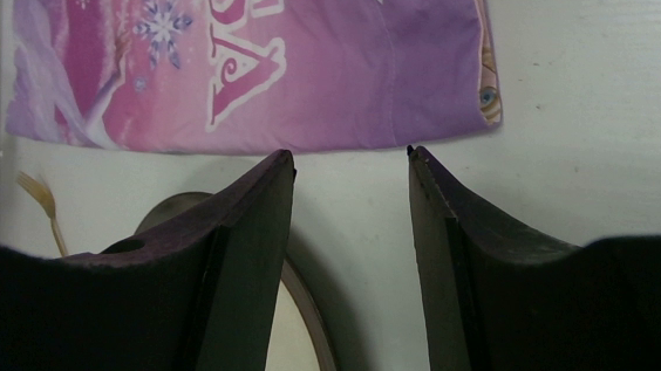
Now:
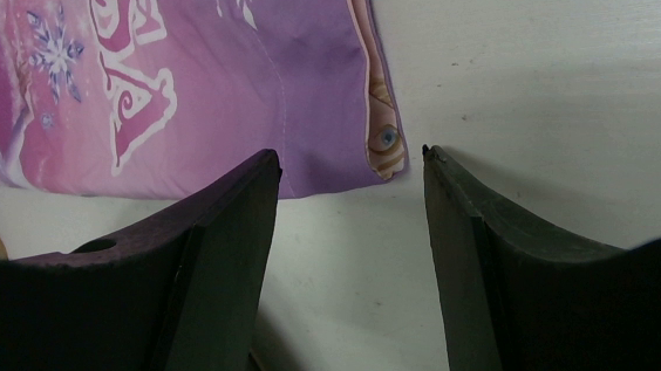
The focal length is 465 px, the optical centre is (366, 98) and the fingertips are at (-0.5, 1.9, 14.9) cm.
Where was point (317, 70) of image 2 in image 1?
[430, 39]
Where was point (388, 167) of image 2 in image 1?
[489, 118]
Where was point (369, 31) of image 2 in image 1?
[482, 10]
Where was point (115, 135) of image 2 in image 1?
[213, 96]
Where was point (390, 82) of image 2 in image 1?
[494, 52]
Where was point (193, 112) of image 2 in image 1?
[302, 75]
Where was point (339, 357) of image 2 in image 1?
[392, 307]
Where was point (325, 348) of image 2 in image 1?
[379, 299]
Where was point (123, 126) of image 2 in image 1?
[224, 89]
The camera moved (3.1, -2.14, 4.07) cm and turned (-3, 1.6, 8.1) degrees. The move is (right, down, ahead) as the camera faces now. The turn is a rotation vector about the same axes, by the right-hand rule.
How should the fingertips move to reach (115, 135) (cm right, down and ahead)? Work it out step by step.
Match in image 1: (213, 96)
Lens distortion: small
Corrected for the turn = (213, 96) rotated by (3, -1.6, -8.1) degrees = (198, 94)
Shift in x = 198 - 115 = 83 px
Pixels from centre = 198 - 366 = -168 px
Depth = (focal length * move right - pixels from centre * move ahead) / shift = (465 * 3.1 - (-168) * 4.07) / 83 = (1441.5 - (-683.76)) / 83 = 2125.26 / 83 = 25.6 cm
Right of the camera ~ -14.0 cm
Down from the camera ~ 2.1 cm
Offset = (right, down, depth) - fingertips = (-14.0, 2.1, 25.6) - (-0.5, 1.9, 14.9) = (-13.5, 0.2, 10.7) cm
Would closing now pinch that exact spot? no
